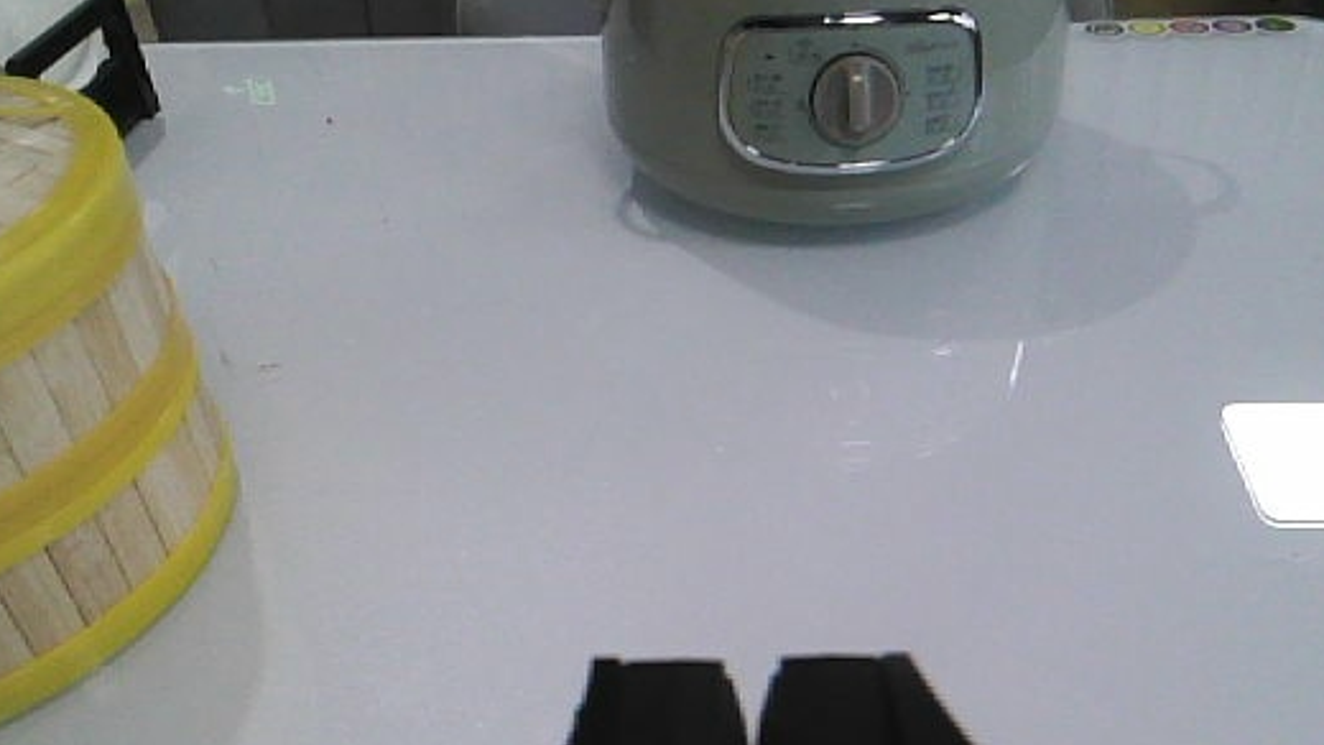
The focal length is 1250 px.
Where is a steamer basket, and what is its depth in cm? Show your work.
Pixel: (80, 452)
Opposite edges: (82, 100), (82, 674)
Apparent span = 674 − 100 = 574 px
Actual span ≈ 19.9 cm
Distance = focal length × actual span / apparent span = 1250 × 19.9 / 574 = 43.3 cm
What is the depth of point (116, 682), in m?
0.42
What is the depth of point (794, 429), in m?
0.51
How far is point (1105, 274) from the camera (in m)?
0.60
